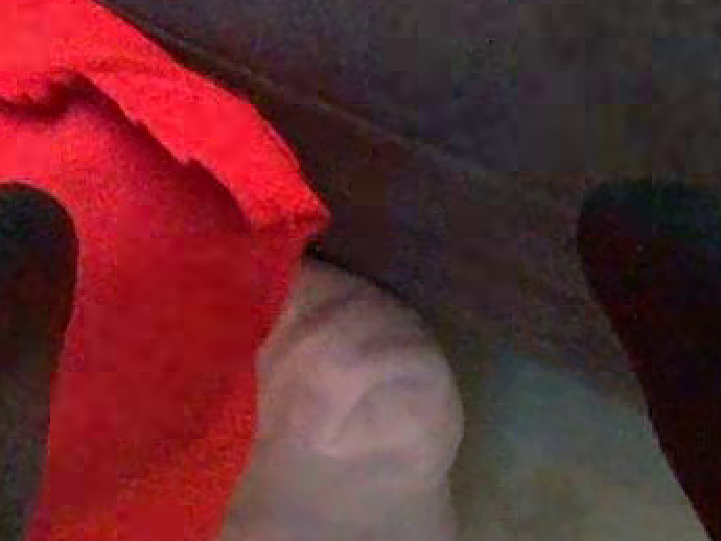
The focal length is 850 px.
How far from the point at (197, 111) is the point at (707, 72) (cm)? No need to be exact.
8 cm or so.
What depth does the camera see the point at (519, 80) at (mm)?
Estimated at 140 mm.
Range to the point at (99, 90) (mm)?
It's roughly 143 mm from the lens.
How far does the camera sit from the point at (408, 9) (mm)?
Around 142 mm.
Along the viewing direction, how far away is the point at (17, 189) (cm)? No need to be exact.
Roughly 10 cm from the viewpoint.
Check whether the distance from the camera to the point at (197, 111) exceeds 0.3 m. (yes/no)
No.
